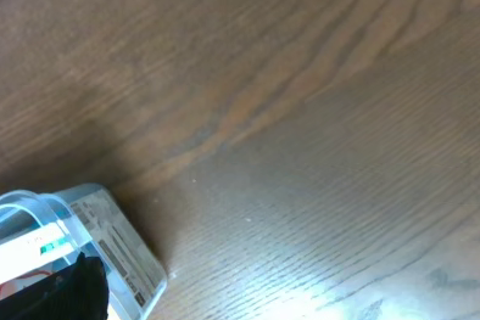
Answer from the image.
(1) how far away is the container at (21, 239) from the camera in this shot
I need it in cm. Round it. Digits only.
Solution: 26
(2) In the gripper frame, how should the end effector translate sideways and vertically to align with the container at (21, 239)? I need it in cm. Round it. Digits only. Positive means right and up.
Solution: [-18, -9]
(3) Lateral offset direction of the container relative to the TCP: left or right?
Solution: left
